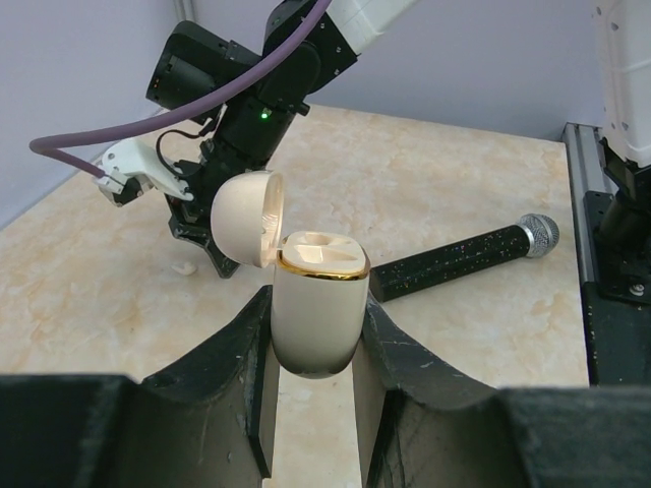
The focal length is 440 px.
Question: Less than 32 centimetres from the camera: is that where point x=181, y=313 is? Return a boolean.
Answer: False

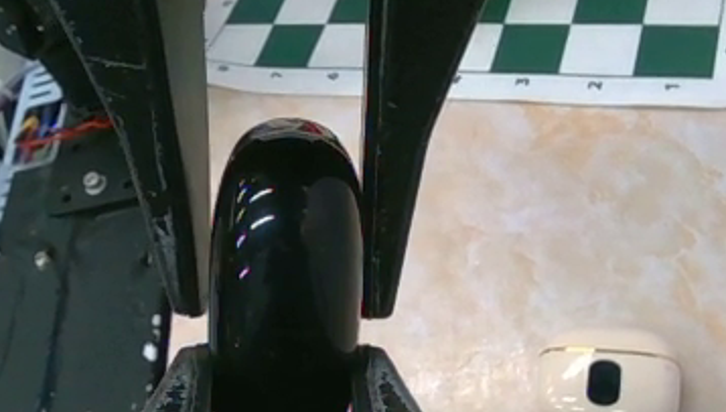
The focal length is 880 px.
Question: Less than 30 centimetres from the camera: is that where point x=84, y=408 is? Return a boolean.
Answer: False

